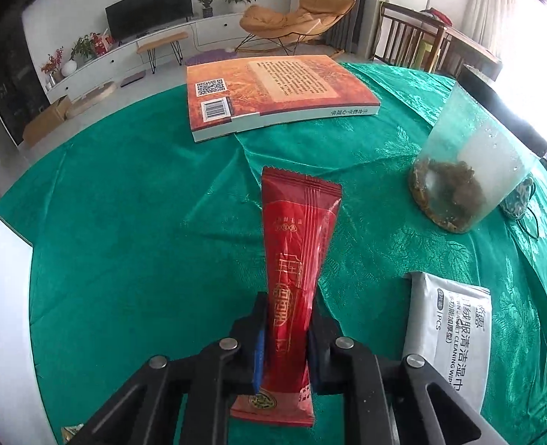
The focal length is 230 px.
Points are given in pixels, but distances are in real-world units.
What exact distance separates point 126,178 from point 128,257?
0.08 metres

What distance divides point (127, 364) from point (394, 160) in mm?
264

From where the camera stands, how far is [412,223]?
0.15 metres

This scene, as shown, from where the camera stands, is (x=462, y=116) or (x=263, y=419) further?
(x=462, y=116)

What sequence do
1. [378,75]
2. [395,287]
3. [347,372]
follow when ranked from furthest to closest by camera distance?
[378,75] → [395,287] → [347,372]

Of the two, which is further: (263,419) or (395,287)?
(395,287)

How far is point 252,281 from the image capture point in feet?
0.43

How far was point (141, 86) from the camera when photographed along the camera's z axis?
1.51 meters

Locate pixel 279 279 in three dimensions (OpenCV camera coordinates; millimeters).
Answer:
(2, 23, 91)

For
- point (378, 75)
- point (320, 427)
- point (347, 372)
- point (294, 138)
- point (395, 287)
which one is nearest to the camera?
point (347, 372)

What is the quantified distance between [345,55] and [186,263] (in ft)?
7.80

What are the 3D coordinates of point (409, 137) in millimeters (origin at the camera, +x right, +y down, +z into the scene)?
(148, -97, 212)

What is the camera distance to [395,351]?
0.11m

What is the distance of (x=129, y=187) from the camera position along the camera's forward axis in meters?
0.18

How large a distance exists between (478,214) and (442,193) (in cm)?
3.6

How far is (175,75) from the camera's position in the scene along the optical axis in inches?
60.54

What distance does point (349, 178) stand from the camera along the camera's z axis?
17.4 centimetres

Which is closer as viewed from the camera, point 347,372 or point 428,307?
point 347,372

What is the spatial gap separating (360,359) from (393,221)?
4.58 inches

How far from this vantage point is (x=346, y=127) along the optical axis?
212mm

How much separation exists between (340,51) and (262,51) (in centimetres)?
73.4

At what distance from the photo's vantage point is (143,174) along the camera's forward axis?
0.18 m

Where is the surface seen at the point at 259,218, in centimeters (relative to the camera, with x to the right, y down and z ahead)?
(-0.9, -0.2, 15.5)
